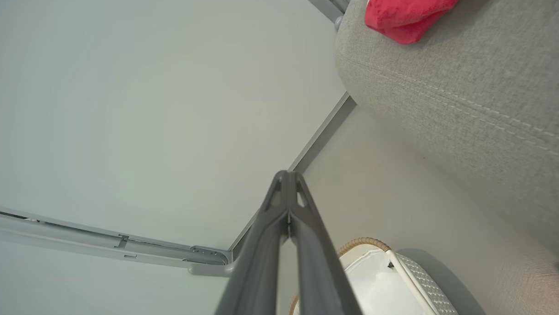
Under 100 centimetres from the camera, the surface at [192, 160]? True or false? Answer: True
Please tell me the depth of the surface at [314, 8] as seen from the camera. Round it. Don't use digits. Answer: Fifty-six centimetres
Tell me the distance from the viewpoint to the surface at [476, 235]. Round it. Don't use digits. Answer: Thirty-seven centimetres
